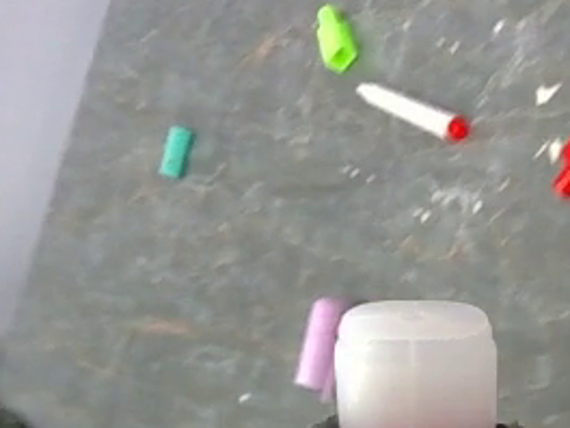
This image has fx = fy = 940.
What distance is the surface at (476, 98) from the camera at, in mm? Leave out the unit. 393
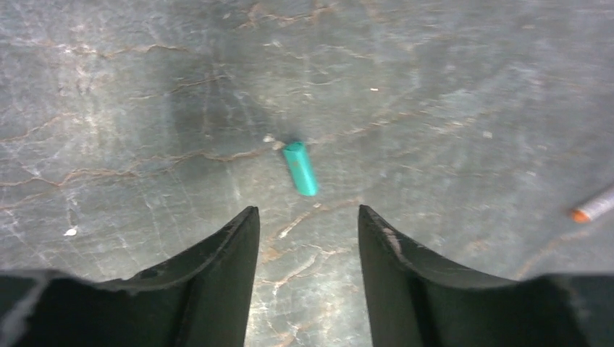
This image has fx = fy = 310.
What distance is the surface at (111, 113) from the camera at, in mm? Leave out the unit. 138
